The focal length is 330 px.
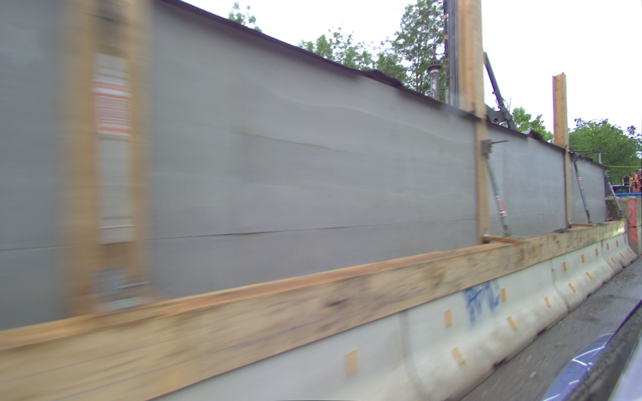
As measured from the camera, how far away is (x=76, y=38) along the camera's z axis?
5.07ft

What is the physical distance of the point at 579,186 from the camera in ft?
24.4

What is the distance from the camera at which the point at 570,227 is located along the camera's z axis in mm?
5768

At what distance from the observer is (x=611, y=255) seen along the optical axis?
696 centimetres

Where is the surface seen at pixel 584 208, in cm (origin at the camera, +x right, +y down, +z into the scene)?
(615, 27, 763)

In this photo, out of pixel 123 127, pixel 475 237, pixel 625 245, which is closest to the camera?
pixel 123 127

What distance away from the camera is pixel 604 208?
904 cm

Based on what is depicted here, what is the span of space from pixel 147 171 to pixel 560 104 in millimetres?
8251

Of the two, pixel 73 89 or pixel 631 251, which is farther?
pixel 631 251

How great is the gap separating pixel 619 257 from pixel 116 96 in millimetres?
9631

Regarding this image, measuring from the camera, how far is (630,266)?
25.2 ft

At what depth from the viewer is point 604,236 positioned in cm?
669

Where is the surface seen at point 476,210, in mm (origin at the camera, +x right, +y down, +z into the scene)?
(2001, 169, 4146)

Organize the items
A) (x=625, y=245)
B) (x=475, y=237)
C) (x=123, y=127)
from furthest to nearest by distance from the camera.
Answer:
(x=625, y=245) → (x=475, y=237) → (x=123, y=127)

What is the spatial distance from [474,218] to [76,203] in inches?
156

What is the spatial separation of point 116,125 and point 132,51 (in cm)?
43

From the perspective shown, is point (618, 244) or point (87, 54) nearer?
point (87, 54)

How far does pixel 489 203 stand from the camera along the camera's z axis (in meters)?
4.30

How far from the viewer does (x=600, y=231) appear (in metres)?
6.53

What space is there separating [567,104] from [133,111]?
820 centimetres

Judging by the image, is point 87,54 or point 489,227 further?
point 489,227

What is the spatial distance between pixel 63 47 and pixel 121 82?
10.2 inches

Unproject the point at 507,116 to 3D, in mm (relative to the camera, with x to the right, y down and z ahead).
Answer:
(8738, -3556, 15214)
